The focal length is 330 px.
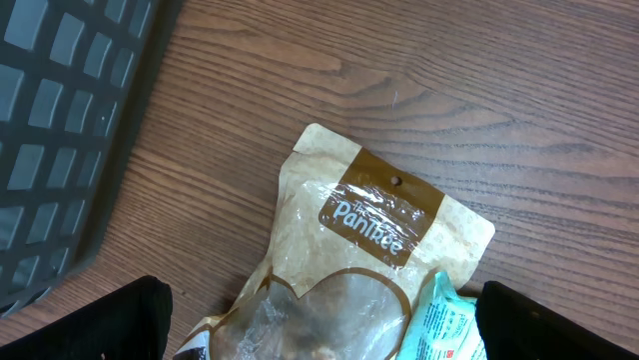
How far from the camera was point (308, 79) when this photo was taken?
25.4 centimetres

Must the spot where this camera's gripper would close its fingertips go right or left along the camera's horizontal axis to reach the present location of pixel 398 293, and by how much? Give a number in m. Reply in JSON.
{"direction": "right", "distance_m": 0.055}

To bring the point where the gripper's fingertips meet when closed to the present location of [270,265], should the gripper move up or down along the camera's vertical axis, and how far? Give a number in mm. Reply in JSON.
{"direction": "down", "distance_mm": 23}

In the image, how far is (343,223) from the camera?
8.76 inches

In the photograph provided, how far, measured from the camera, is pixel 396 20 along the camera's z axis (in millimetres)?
245

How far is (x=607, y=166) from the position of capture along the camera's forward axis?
22.2cm

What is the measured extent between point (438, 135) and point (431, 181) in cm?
3.4

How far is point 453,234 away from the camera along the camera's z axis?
0.225 meters

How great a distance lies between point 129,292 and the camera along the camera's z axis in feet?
0.264

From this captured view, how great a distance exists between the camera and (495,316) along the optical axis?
3.41 inches

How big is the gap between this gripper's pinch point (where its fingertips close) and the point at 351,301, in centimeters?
13.9

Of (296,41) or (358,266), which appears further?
(296,41)

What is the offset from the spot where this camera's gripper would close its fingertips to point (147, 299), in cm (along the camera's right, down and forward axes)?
(-4.6, -0.1, -0.8)

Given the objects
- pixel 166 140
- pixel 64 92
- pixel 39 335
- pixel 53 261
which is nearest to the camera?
pixel 39 335

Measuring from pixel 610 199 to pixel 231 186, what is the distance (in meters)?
0.275

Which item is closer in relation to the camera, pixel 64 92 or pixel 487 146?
pixel 64 92

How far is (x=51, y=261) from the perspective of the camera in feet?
0.715

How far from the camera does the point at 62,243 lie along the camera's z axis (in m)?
0.222

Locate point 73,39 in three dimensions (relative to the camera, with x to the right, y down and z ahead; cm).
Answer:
(-13.5, -7.7, 17.5)

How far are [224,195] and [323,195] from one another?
0.293 feet

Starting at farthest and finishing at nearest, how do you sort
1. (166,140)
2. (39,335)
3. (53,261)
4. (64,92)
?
1. (166,140)
2. (53,261)
3. (64,92)
4. (39,335)

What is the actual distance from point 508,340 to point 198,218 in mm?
235

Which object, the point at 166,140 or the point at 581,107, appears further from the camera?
the point at 166,140

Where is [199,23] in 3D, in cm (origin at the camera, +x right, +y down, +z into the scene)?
(-10.1, -13.1, 26.9)

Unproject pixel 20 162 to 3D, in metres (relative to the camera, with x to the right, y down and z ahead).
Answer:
(-0.160, -0.010, 0.171)

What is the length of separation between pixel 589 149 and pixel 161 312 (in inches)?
10.80

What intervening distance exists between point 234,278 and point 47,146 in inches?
5.95
